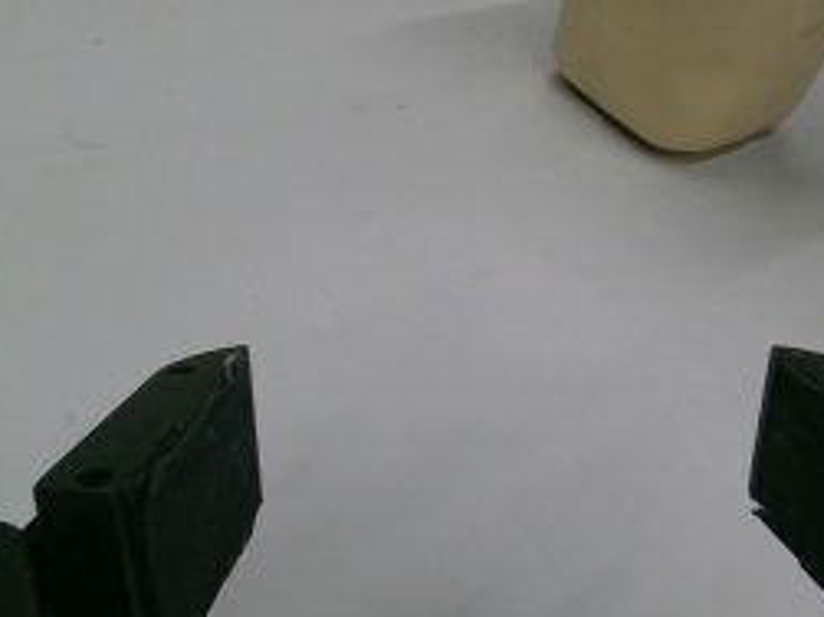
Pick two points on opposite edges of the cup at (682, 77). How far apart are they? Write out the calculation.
Actual size ≈ 9.4 cm
Edge pixels: (563, 77), (815, 77)
Apparent size = 815 - 563 = 252 px
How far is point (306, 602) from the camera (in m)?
0.143
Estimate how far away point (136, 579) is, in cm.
6.9
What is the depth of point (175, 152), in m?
0.224
